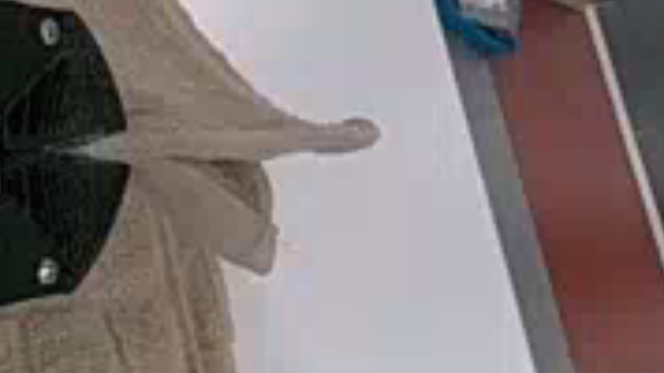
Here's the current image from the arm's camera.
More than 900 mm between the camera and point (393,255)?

no

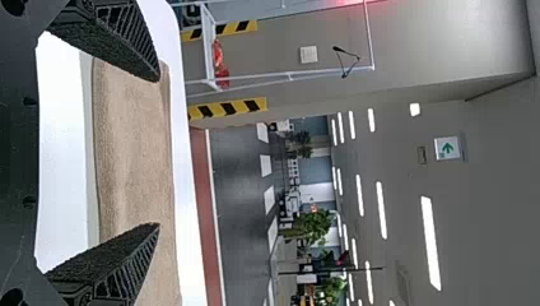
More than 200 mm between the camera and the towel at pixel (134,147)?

yes

